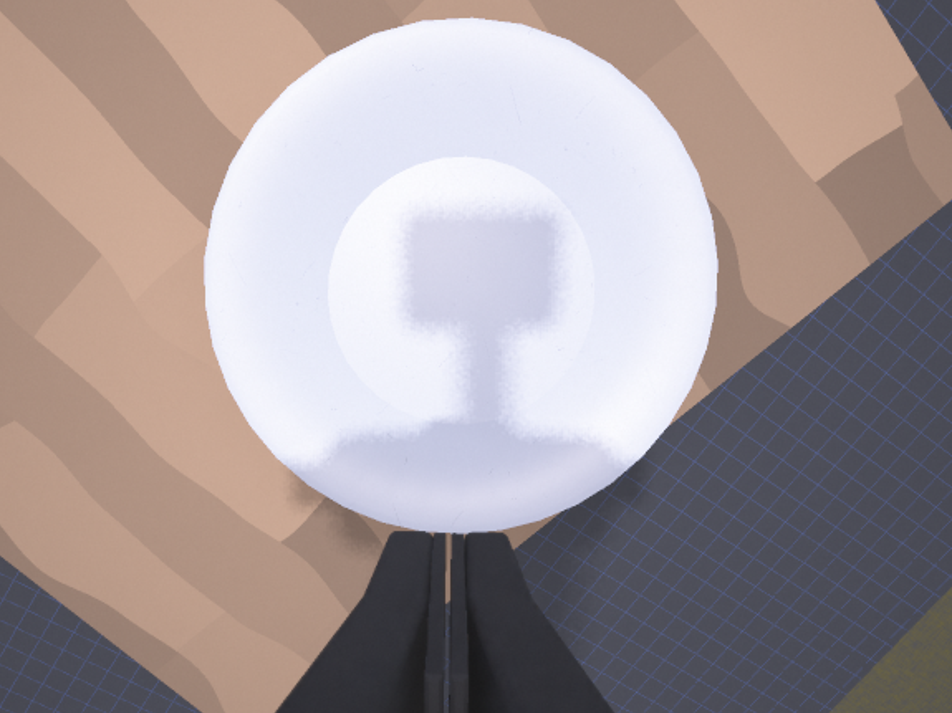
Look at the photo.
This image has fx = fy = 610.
lateral offset of point 146,700 from the gripper fingers? I need it in inches. Answer in JSON. Count left as positive.
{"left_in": 4.4}

What distance along the pointing axis separates the jaws from the plate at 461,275? I need it in inches. Answer in JSON.
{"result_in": 3.8}

Teleop question: on the wrist feed, do I drive up or down to aim at the plate? Answer in JSON.
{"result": "up"}

can u tell if point 492,68 is left or right of gripper
Answer in JSON.
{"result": "right"}

